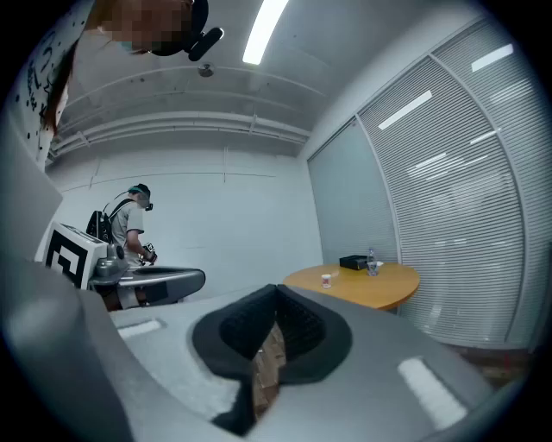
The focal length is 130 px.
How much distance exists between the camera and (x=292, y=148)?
249.3cm

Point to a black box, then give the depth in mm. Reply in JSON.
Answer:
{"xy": [354, 262], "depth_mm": 977}

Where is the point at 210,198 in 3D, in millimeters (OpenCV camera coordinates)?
(-934, -286, 1716)

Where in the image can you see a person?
(129, 228)

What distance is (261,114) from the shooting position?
212.0 centimetres

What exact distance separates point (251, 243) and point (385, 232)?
5.234ft

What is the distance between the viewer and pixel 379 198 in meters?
1.091

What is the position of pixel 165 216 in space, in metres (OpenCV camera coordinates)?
(-1.505, -0.028, 1.438)

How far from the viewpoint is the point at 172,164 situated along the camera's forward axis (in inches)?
62.37

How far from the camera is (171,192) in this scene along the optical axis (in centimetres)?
152.0

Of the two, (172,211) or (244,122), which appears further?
(244,122)

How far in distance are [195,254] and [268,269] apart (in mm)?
1009

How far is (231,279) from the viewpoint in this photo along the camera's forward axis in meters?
1.570

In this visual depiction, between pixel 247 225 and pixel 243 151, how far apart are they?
129.9cm

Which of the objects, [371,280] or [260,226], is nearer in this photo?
[371,280]

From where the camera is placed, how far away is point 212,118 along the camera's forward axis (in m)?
1.462

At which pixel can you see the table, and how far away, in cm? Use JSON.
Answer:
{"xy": [379, 289], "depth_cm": 52.3}

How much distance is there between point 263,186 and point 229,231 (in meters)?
0.890

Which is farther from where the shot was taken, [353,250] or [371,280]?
[353,250]

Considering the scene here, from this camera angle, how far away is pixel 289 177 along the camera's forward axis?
226.8 centimetres
